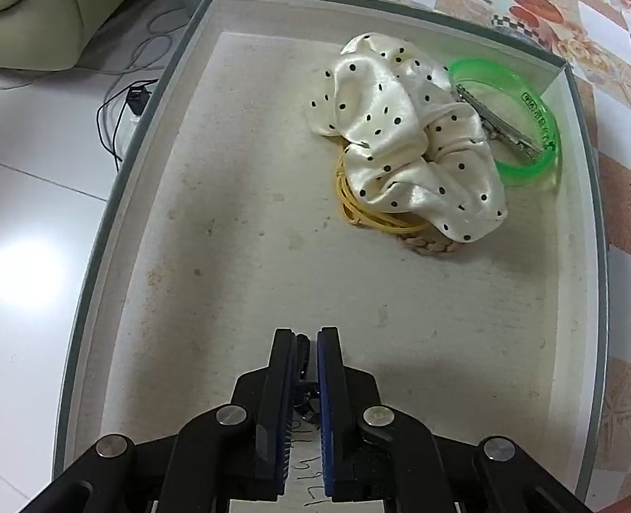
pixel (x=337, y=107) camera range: 14 cm
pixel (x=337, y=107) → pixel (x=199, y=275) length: 9 cm
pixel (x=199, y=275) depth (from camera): 16 cm
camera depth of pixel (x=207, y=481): 6 cm
